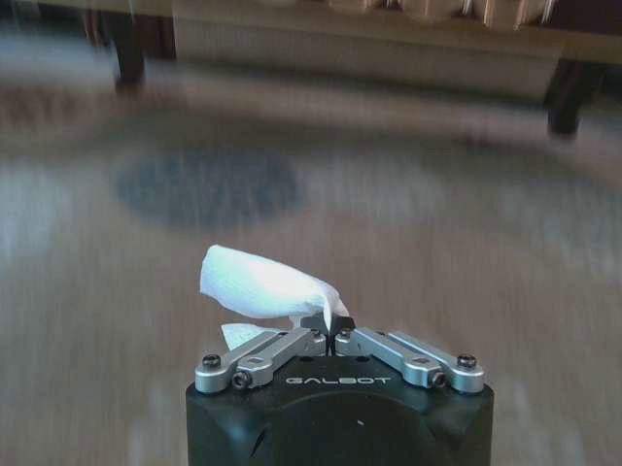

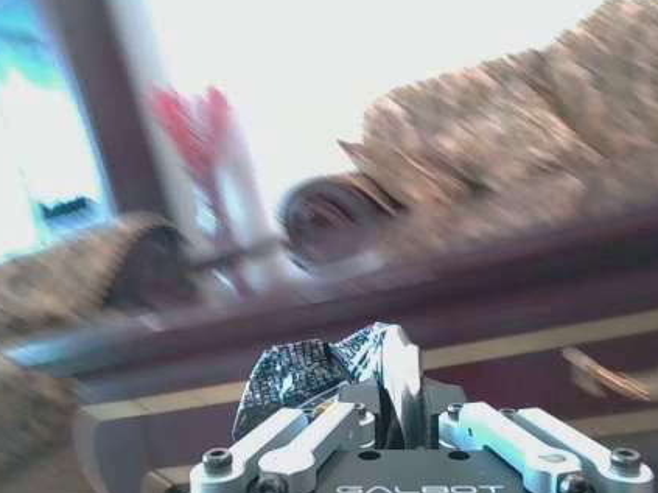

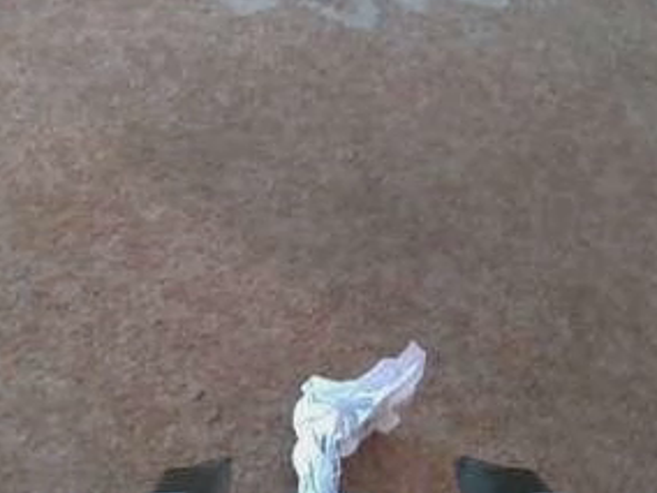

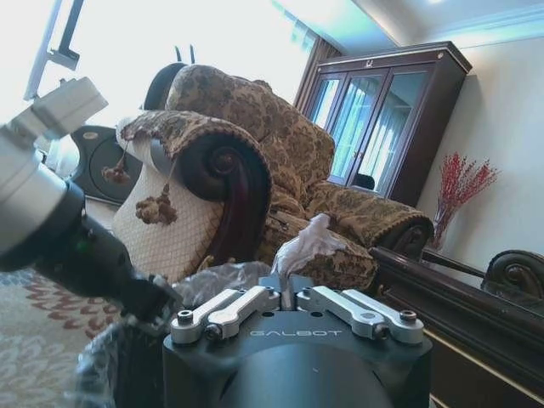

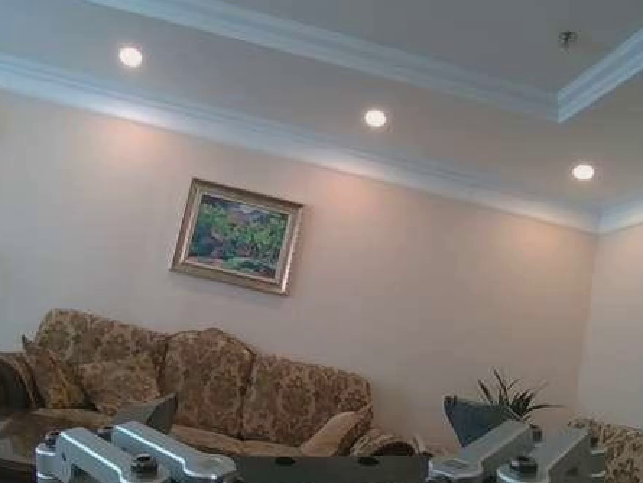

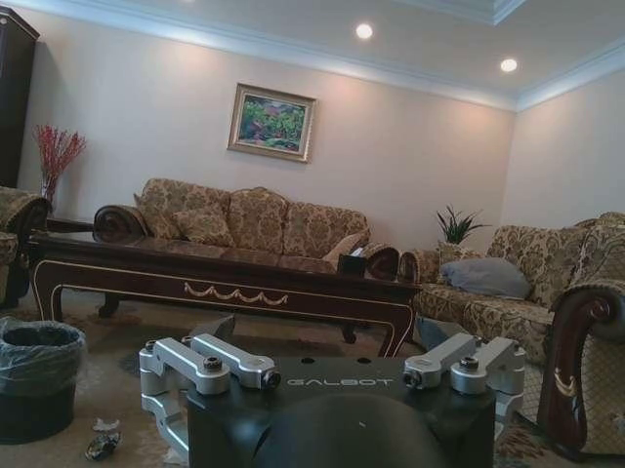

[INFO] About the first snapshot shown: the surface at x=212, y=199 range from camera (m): 0.648
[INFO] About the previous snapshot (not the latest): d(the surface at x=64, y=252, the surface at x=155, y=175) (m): 0.744
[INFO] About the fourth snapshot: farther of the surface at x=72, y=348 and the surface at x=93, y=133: surface at x=93, y=133
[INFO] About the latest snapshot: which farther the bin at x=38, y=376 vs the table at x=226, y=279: table
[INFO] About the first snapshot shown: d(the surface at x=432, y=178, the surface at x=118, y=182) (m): 0.612
